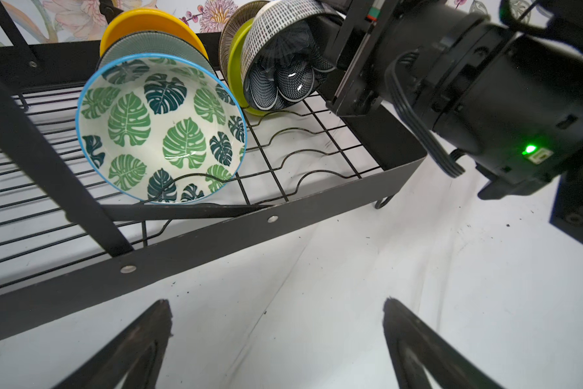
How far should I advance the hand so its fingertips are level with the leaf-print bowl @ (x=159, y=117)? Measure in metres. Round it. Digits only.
0.15

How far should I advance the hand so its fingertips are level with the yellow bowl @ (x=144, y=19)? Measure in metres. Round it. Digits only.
0.21

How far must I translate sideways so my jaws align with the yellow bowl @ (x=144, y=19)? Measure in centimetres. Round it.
left: 13

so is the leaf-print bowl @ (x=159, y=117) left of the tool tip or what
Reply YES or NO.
YES

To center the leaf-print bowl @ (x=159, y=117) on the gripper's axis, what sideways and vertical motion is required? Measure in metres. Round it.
left: 0.11, then up: 0.05

